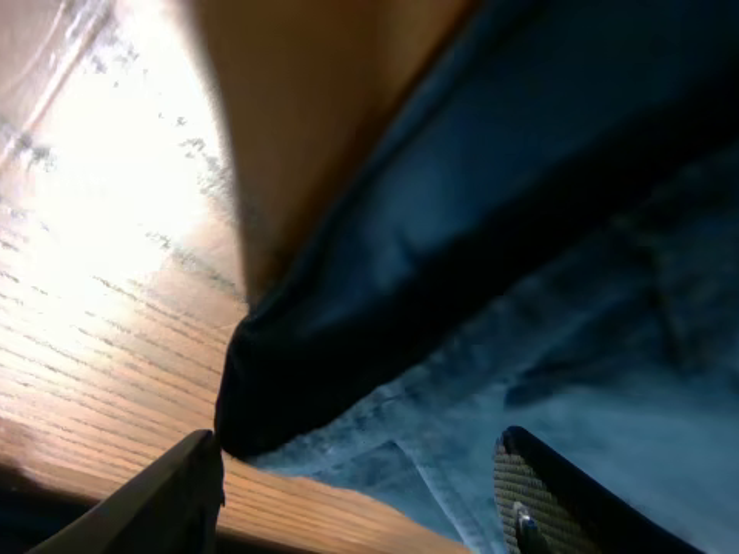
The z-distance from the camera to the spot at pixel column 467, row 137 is 8.0 cm.
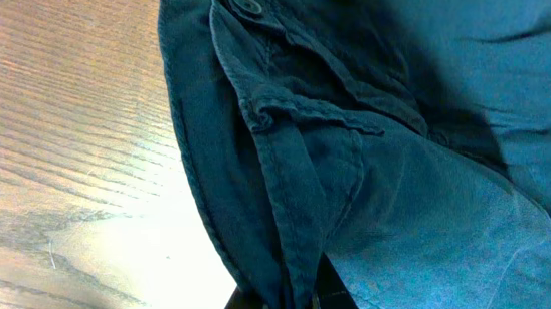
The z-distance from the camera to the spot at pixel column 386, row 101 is 24.5 cm.
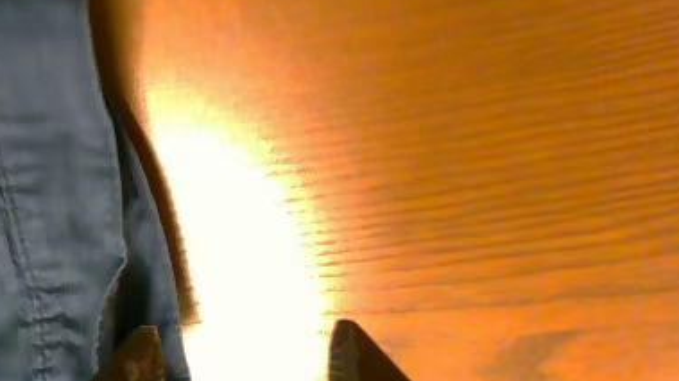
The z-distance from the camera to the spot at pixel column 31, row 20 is 18.0 cm.
